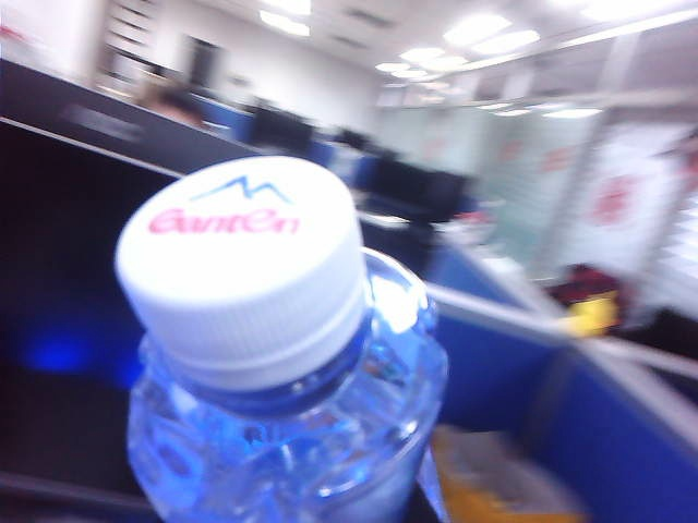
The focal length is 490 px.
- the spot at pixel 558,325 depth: 704 mm
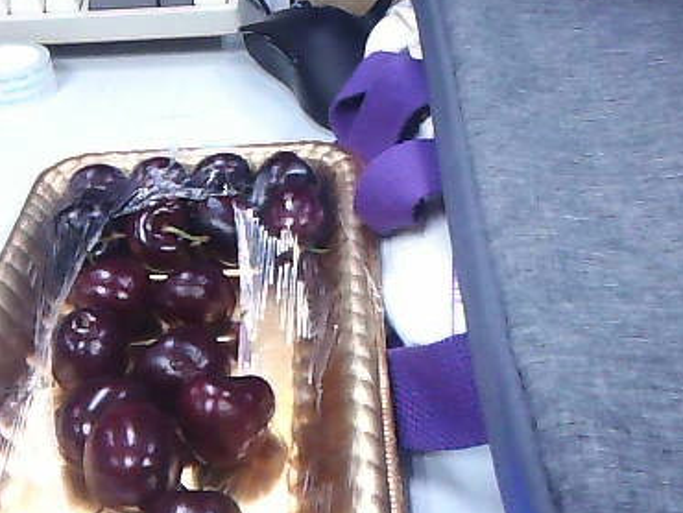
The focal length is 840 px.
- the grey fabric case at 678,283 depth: 212 mm
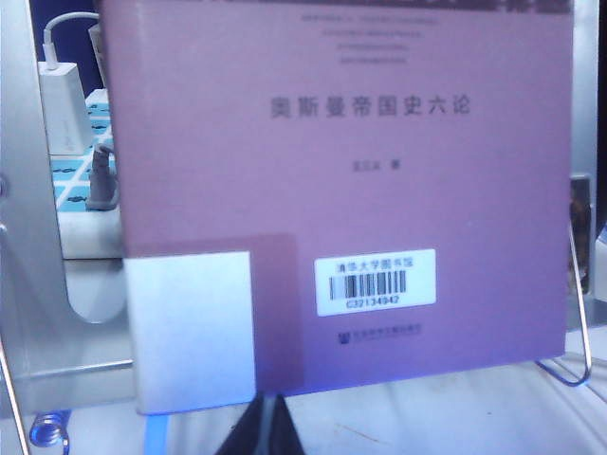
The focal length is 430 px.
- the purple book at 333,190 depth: 121 mm
